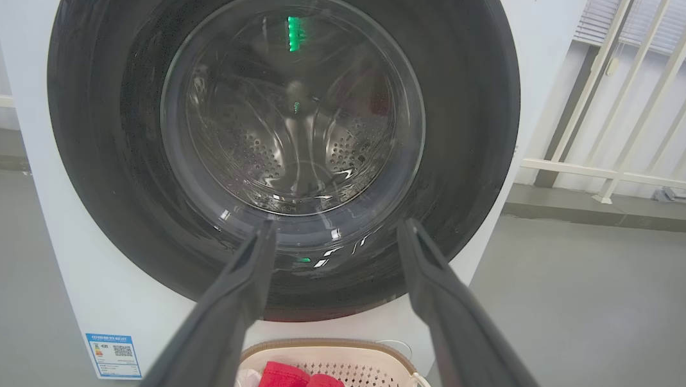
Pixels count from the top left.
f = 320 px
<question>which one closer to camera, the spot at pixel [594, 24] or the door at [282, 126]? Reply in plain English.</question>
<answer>Of the spot at pixel [594, 24] and the door at [282, 126], nearest the camera position is the door at [282, 126].</answer>
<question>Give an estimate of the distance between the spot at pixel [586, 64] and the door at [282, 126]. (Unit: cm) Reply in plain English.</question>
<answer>The distance separating the spot at pixel [586, 64] and the door at [282, 126] is roughly 150.5 centimetres.</answer>
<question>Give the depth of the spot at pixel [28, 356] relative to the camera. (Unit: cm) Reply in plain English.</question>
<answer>Along the camera's viewing axis, the spot at pixel [28, 356] is 55.6 centimetres out.</answer>
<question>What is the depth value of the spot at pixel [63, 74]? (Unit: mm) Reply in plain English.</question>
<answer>The spot at pixel [63, 74] appears at a camera distance of 271 millimetres.</answer>
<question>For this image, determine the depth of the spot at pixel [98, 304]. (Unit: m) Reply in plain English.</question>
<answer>The spot at pixel [98, 304] lies at roughly 0.453 metres from the camera.</answer>
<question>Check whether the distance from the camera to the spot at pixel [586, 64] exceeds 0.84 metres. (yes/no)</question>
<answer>yes</answer>
